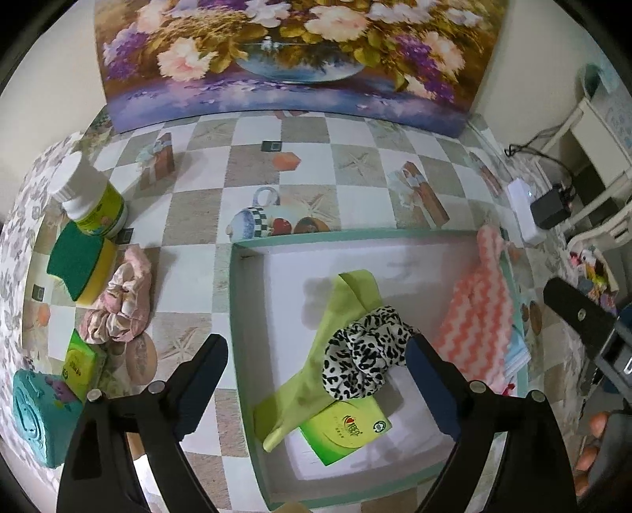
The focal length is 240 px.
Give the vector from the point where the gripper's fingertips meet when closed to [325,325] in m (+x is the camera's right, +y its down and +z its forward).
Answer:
(0.009, 0.010, 0.068)

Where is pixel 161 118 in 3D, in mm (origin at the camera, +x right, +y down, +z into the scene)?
(-241, -240, 267)

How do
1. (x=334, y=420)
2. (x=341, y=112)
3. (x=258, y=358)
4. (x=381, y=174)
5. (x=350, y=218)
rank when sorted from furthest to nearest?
(x=341, y=112), (x=381, y=174), (x=350, y=218), (x=258, y=358), (x=334, y=420)

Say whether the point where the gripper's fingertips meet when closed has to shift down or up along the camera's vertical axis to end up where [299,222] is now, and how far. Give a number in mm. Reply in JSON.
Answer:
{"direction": "up", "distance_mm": 83}

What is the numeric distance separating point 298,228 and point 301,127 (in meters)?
0.16

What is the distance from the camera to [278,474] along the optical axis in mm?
158

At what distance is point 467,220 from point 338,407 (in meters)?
0.27

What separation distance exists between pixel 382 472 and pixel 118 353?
28.5 cm

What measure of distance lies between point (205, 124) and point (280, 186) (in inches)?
6.76

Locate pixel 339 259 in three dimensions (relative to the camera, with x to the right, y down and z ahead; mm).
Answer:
(24, -11, 228)

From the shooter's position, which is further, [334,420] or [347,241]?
[347,241]

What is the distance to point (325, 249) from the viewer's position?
0.23 meters

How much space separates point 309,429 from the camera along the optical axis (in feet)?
0.51

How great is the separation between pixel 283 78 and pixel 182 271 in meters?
0.28

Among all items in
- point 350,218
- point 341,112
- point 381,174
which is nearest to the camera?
point 350,218

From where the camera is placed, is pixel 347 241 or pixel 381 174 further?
pixel 381 174

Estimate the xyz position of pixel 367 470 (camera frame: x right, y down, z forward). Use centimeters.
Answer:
(5.0, 18.7, 16.6)

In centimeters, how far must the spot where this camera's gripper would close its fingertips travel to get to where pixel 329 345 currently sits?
4.9

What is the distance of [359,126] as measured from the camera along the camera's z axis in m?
0.30

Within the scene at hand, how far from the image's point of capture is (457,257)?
0.25 metres

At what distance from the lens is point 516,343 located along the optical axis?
19.2 centimetres

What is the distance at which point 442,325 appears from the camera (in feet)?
0.65

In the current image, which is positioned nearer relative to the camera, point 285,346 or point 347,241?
point 285,346

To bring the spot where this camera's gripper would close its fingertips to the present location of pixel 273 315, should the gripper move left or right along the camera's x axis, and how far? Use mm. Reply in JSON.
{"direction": "left", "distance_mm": 35}

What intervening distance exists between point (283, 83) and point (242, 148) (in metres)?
0.12

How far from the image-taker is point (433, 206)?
26.8cm

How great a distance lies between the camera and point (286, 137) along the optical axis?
0.909 ft
